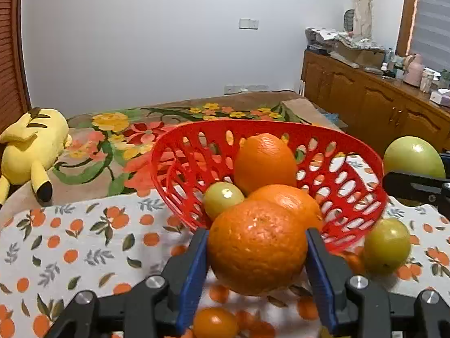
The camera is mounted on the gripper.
How broad is the big orange at <257, 245> (inches)? Tell me briefly.

Approximately 1.7 in.

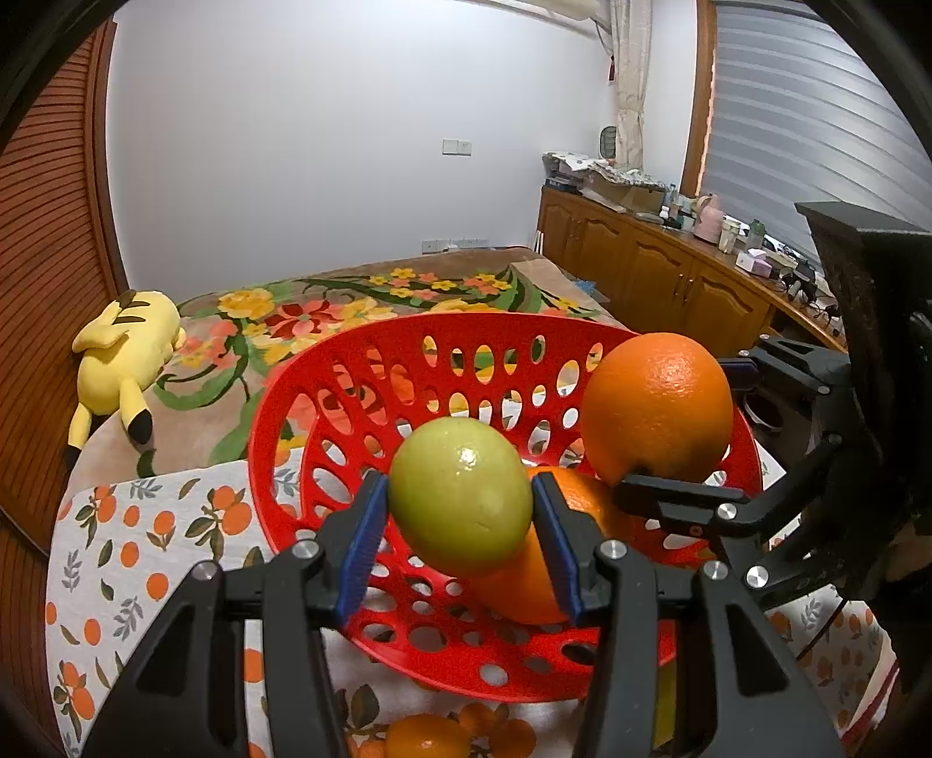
How broad is the yellow-green fruit at <461, 501> (inches)? Tell me briefly.

Approximately 1.9 in.

